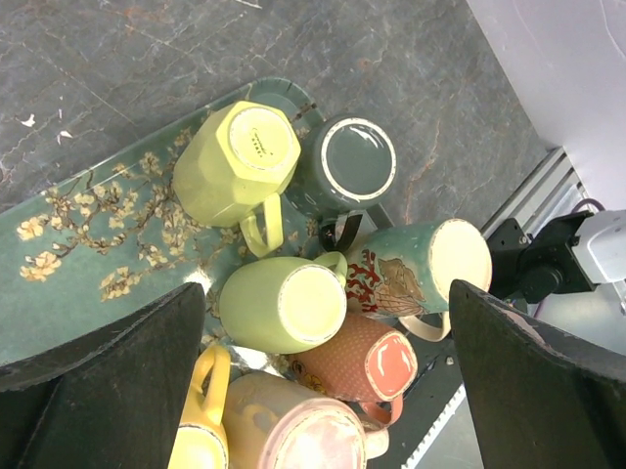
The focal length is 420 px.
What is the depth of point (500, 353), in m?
0.10
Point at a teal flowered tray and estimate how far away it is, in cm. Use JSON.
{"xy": [51, 271], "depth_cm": 31.4}
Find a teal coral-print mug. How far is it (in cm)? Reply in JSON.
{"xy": [408, 259], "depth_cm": 34.1}
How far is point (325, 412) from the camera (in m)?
0.28
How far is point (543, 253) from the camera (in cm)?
45.2
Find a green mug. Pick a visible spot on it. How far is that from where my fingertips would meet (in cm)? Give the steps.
Where the fingertips would meet: at (325, 288), depth: about 14.9 cm
Green mug: at (282, 303), depth: about 29.5 cm
Ahead = object depth - fingertip depth = 29.5 - 14.9 = 14.6 cm
Right of the fingertips: about -3.2 cm
Down from the fingertips: about 2.8 cm
Distance = sqrt(ahead^2 + right^2 + down^2) = sqrt(14.6^2 + (-3.2)^2 + 2.8^2) = 15.2 cm
